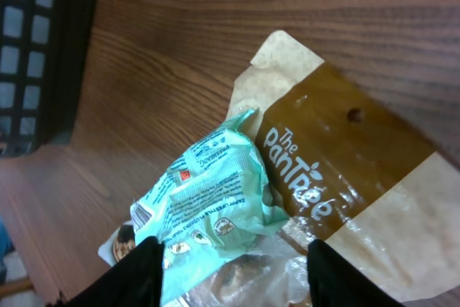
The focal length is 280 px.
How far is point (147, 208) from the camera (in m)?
0.166
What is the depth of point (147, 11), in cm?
26.6
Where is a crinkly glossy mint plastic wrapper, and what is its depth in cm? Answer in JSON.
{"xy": [214, 189], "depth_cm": 13.7}
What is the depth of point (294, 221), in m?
0.137
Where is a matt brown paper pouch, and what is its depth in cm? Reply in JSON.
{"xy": [375, 167], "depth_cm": 12.6}
